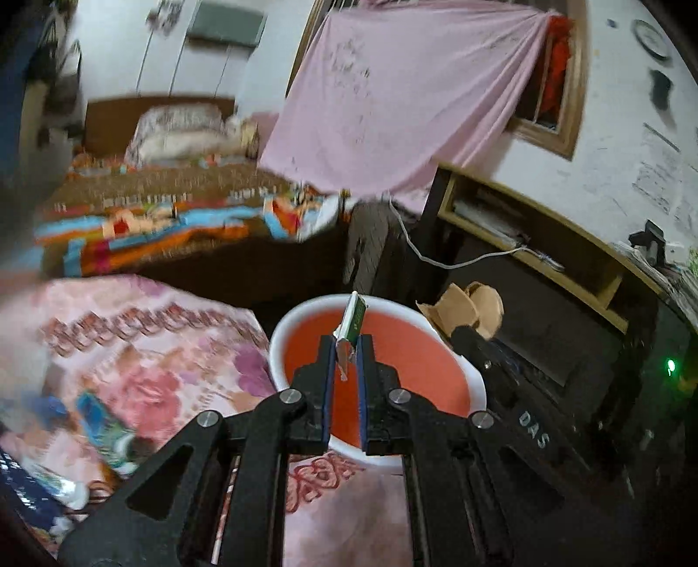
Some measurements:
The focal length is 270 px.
How far off is the point at (x=366, y=378) from the point at (x=233, y=70), in inches? Round it. Answer in JSON. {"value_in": 110}
Depth estimate for the point at (x=314, y=329), please. Answer in inches. Round it. Answer in JSON. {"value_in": 14}
What's the camera's distance to the point at (x=366, y=378), in inches? Round it. Answer in JSON. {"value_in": 3}
Check whether the distance from the camera to the point at (x=525, y=257) is below 50 inches. Answer in JSON. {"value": true}
farther from camera: the point at (x=281, y=339) than the point at (x=133, y=384)? Answer in JSON. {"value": true}
Which of these is closer to the viewer: the point at (x=526, y=104) or the point at (x=233, y=70)? Answer in JSON. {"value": "point at (x=526, y=104)"}
Distance of the point at (x=133, y=384) relative to the point at (x=526, y=104), in inches? Round it. Answer in JSON. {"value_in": 49}
